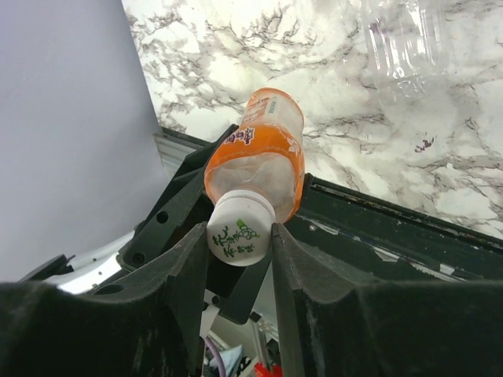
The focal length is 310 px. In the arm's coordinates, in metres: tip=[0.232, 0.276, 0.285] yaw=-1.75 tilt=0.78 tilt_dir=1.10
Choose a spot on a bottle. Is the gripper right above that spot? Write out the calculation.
Bottle: pixel (254, 173)
Where the gripper would land: (437, 85)
Offset right in the picture ≈ -0.017 m
Offset up in the picture ≈ 0.011 m (as if seen from straight overhead; perspective puts the point's pixel below the landing spot)
Picture right, in the arm's axes = (cos(yaw), sin(yaw)) = (cos(-1.75), sin(-1.75)) = (-0.178, -0.984)
Picture up, in the arm's axes = (-sin(yaw), cos(yaw)) = (0.984, -0.178)
Move = offset right × picture right + offset up × picture up = -0.017 × (-0.178, -0.984) + 0.011 × (0.984, -0.178) = (0.014, 0.015) m
Target = tip + move = (0.232, 0.276) + (0.014, 0.015) = (0.246, 0.291) m
Distance to move = √(0.014² + 0.015²) = 0.021 m
Lined up (within 0.02 m)? 0.021 ≥ 0.02, so no
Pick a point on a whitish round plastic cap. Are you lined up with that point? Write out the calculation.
Whitish round plastic cap: pixel (240, 224)
Where the gripper would land: (437, 85)
Offset right in the picture ≈ 0.006 m (as if seen from straight overhead; perspective puts the point's pixel left of the landing spot)
Offset up in the picture ≈ 0.012 m (as if seen from straight overhead; perspective puts the point's pixel below the landing spot)
Picture right, in the arm's axes = (cos(yaw), sin(yaw)) = (cos(-1.75), sin(-1.75)) = (-0.178, -0.984)
Picture up, in the arm's axes = (-sin(yaw), cos(yaw)) = (0.984, -0.178)
Move = offset right × picture right + offset up × picture up = 0.006 × (-0.178, -0.984) + 0.012 × (0.984, -0.178) = (0.011, -0.008) m
Target = tip + move = (0.232, 0.276) + (0.011, -0.008) = (0.243, 0.268) m
Distance to move = √(0.011² + (-0.008)²) = 0.014 m
Lined up (within 0.02 m)? 0.014 < 0.02, so yes
